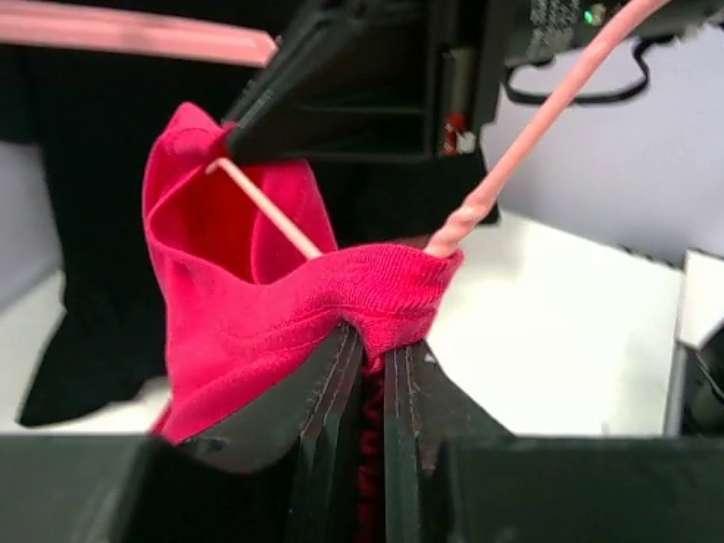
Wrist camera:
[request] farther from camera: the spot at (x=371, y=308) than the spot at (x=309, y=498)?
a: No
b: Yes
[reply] b: Yes
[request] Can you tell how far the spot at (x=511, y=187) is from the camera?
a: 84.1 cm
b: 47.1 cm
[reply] a: 84.1 cm
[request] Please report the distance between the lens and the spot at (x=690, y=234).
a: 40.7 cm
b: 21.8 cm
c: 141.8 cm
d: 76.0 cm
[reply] d: 76.0 cm
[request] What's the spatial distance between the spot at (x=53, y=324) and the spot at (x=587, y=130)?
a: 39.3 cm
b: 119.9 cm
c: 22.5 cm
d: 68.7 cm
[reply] d: 68.7 cm
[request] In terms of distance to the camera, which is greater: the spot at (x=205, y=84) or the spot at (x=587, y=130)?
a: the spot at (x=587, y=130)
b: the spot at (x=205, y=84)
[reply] a: the spot at (x=587, y=130)
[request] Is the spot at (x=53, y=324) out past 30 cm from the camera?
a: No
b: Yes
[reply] b: Yes
